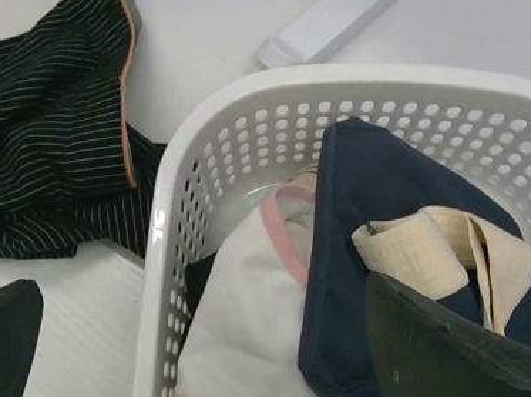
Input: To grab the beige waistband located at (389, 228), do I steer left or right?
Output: right
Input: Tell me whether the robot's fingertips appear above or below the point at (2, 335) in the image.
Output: above
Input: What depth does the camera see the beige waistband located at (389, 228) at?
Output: 24.5 centimeters
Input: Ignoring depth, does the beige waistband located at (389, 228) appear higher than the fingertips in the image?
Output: yes
